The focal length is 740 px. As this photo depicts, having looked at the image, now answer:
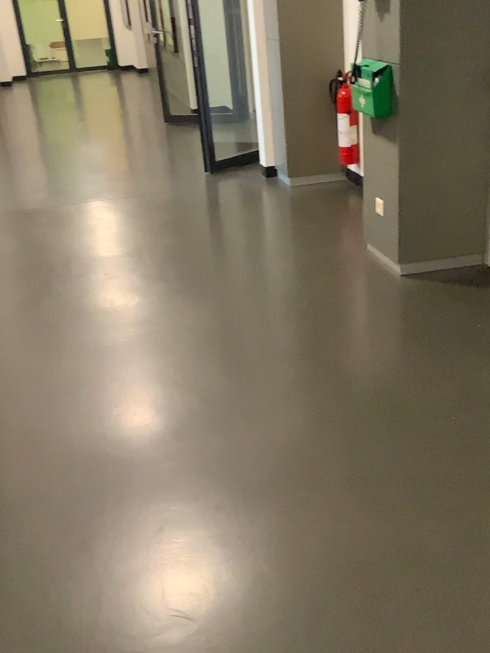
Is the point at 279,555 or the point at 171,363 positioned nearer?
the point at 279,555

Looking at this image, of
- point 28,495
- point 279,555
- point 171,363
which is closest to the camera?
point 279,555

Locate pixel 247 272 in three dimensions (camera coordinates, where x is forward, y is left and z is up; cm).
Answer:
(416, -2, 30)

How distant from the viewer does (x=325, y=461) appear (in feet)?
8.23

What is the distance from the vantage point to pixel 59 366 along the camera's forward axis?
3316 millimetres

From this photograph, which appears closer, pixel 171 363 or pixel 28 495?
pixel 28 495

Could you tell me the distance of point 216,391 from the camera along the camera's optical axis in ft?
9.82

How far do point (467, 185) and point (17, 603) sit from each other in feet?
9.48

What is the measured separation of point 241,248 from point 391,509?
8.40ft

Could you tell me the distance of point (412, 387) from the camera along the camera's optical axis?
289 cm

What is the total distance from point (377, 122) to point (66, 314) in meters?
1.87

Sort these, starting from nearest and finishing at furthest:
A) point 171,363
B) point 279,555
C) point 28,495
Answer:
point 279,555 → point 28,495 → point 171,363

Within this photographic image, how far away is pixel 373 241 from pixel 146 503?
2.26 meters

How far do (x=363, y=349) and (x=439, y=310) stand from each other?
539 mm

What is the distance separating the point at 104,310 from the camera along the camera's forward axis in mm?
3846

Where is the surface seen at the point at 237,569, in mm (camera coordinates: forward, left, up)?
(2081, 20, -676)

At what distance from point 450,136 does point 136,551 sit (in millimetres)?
2583

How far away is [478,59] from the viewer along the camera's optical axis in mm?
3504

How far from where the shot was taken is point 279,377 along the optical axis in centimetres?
305

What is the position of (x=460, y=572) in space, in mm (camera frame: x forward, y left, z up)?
(1982, -581, -662)

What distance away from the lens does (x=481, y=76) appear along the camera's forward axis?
3.54 metres

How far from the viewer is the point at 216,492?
2403mm
